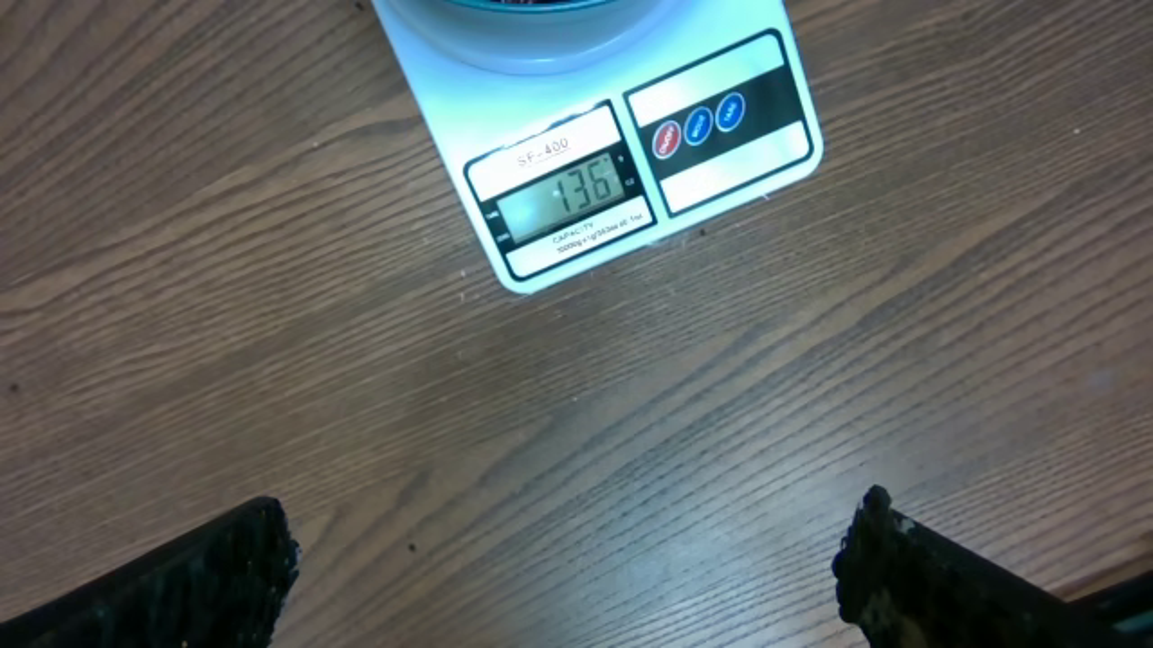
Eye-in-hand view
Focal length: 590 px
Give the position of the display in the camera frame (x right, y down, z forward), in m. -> (0.001, -0.059, 0.252)
